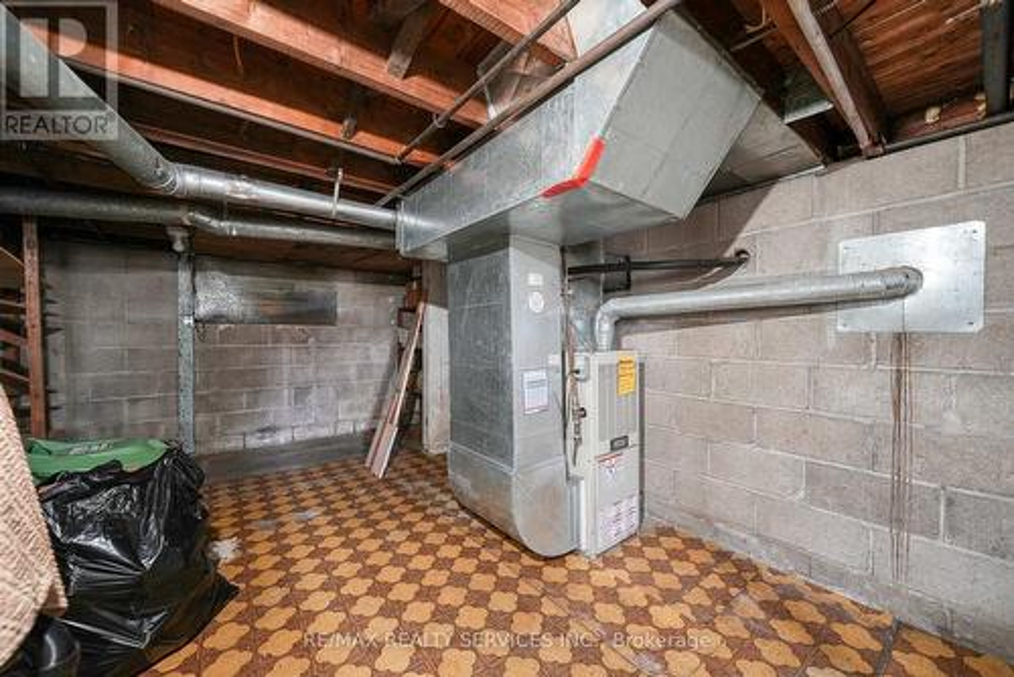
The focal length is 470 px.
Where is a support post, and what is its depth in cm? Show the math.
Position in the image: (185, 339)
Opposite edges: (181, 230), (187, 453)
Size in pixels = √((187 − 181)² + (453 − 230)²) = 223 px
Real size ≈ 160.5 cm
Depth = focal length × real size ÷ size in pixels = 470 × 160.5 ÷ 223 = 338.3 cm
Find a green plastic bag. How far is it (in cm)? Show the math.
Position in the image: (90, 455)
Opposite edges: (29, 461), (167, 448)
Size in pixels = √((167 − 29)² + (461 − 448)²) = 139 px
Real size ≈ 57.8 cm
Depth = focal length × real size ÷ size in pixels = 470 × 57.8 ÷ 139 = 195.4 cm
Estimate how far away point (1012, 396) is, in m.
1.688
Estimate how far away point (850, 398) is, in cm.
202.0
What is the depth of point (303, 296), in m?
4.190
